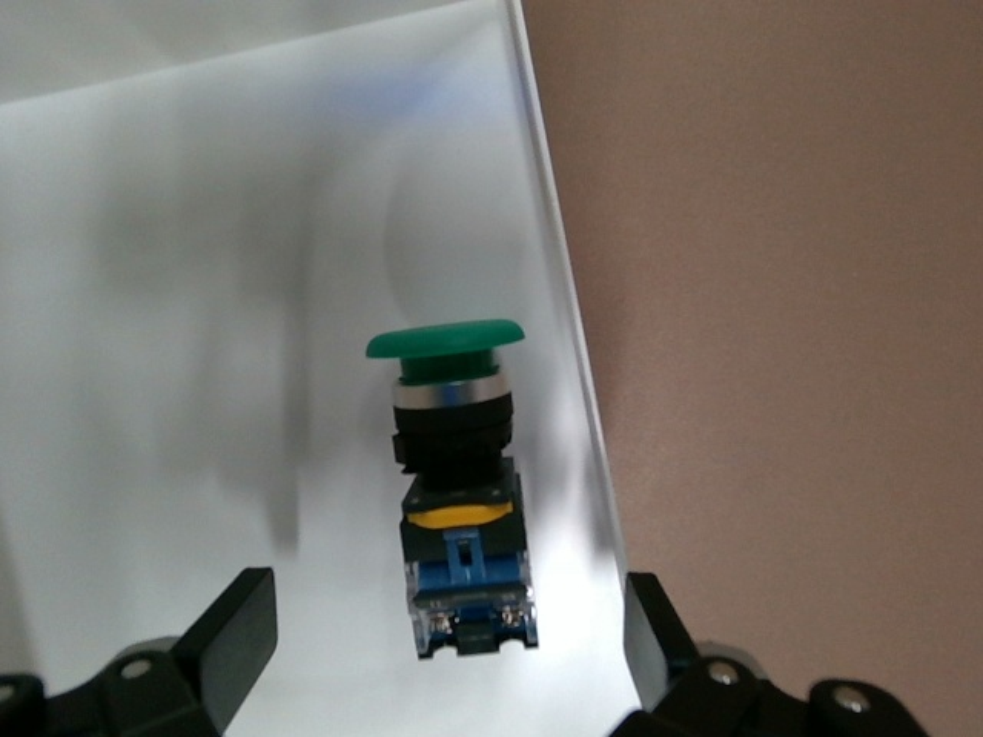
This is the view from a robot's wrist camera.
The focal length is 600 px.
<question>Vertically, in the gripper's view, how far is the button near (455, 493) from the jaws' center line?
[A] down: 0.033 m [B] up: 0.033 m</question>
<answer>[B]</answer>
